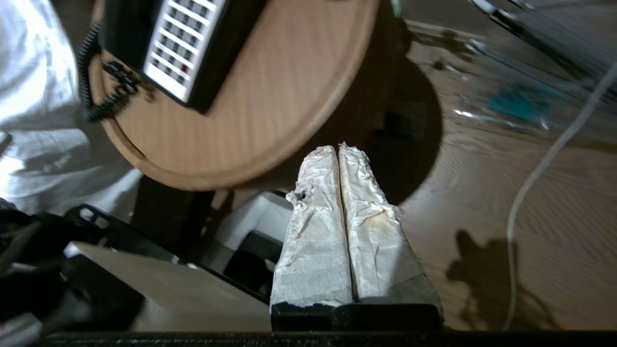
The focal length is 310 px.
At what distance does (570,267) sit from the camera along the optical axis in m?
0.685

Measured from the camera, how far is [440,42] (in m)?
0.797

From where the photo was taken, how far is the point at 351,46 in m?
0.289

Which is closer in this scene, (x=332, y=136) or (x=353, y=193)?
(x=353, y=193)

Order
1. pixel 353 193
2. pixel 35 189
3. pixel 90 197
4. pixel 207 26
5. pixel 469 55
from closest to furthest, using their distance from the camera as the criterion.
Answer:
pixel 353 193 → pixel 207 26 → pixel 35 189 → pixel 90 197 → pixel 469 55

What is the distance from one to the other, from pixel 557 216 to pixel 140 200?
99.9cm

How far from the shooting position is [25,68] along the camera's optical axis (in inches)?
19.45

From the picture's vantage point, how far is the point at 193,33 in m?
0.316

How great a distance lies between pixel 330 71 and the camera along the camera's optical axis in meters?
0.299

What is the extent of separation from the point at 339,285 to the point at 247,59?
1.044 feet

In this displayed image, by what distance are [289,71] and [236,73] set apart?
0.221ft

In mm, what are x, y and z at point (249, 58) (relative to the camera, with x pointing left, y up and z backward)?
(65, 126, -338)

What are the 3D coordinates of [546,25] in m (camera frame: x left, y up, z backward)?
(-0.379, 0.238, -0.489)

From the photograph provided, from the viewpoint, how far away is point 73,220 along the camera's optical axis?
559 mm

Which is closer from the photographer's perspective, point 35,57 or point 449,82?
point 35,57

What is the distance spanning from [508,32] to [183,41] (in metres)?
0.554

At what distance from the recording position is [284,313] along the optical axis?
0.067 meters

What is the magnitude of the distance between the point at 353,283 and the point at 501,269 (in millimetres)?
836

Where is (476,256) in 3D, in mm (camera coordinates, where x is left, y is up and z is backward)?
(-416, -205, -767)

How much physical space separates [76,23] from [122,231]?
36.7cm

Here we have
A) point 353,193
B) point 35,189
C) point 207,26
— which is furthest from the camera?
point 35,189

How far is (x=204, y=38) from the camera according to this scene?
310mm
